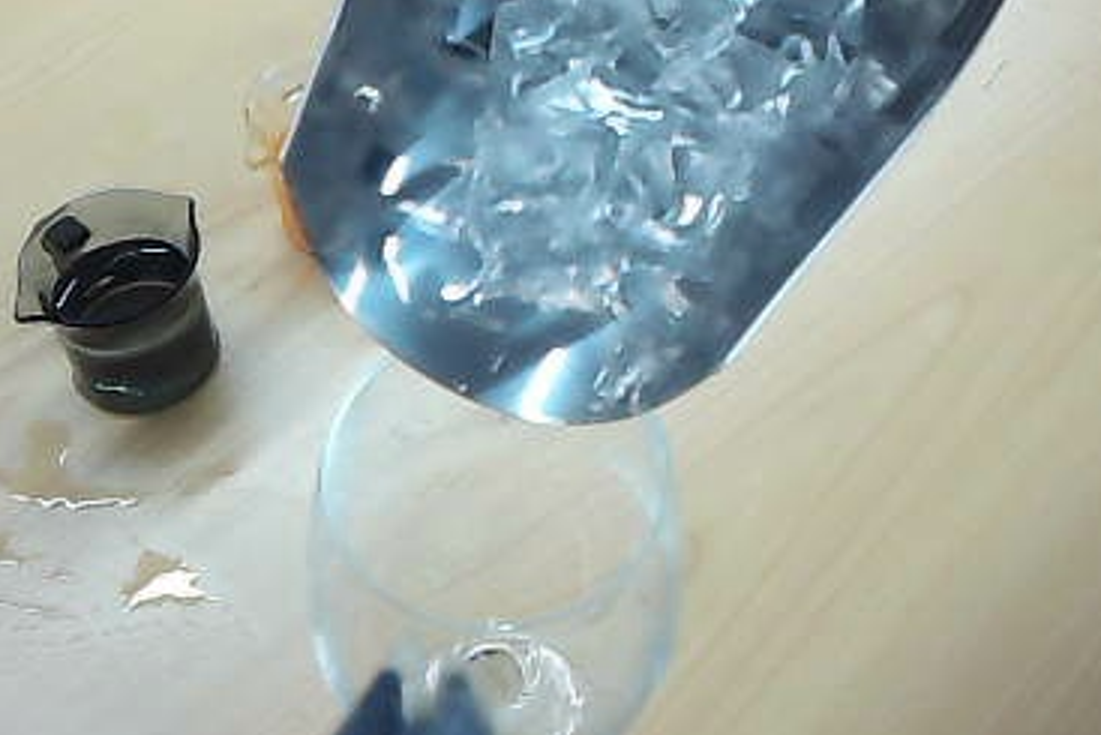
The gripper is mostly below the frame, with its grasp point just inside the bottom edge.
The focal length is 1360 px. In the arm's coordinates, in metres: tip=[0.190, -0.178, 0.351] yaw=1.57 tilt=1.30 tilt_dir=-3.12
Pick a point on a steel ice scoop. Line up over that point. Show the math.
Steel ice scoop: at (679, 34)
Spot straight below the gripper: below the image
Gap right in the image ≈ 0.029 m
Gap up in the image ≈ 0.171 m
Image right, in the arm's axes = (cos(yaw), sin(yaw)) = (cos(1.57), sin(1.57)) = (0.001, 1.000)
Image up, in the arm's axes = (-sin(yaw), cos(yaw)) = (-1.000, 0.001)
Move = gap right × image right + gap up × image up = 0.029 × (0.001, 1.000) + 0.171 × (-1.000, 0.001) = (-0.171, 0.029) m
Goal = tip + move = (0.190, -0.178) + (-0.171, 0.029) = (0.019, -0.149) m
Length of the move = √((-0.171)² + 0.029²) = 0.173 m
Lined up already (within 0.02 m)? 0.173 ≥ 0.02, so no
